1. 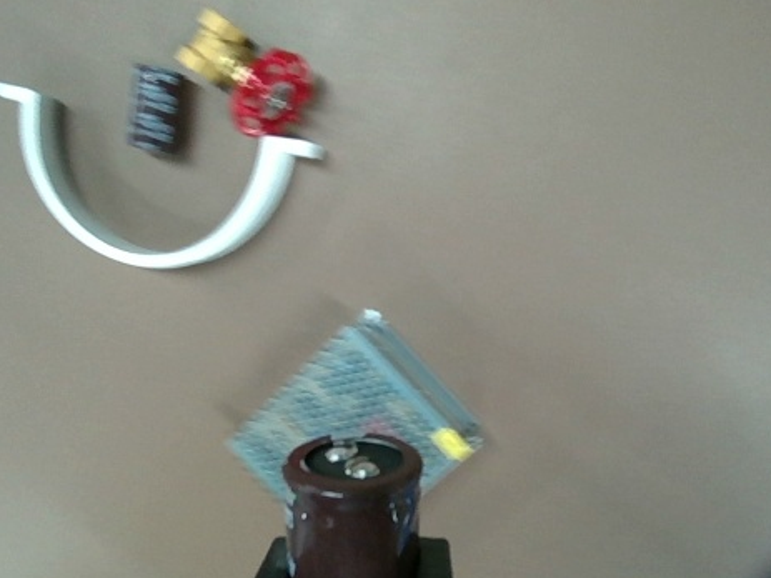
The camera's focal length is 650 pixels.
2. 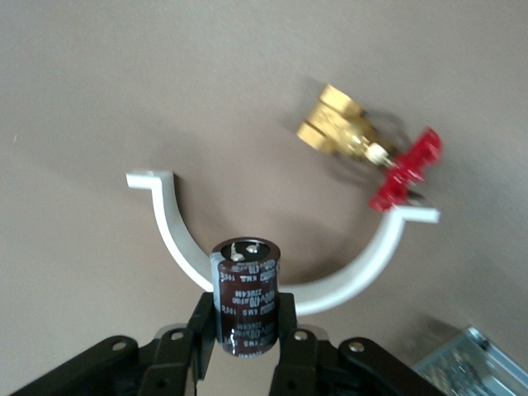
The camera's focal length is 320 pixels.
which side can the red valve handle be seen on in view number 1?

left

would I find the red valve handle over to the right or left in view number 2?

right

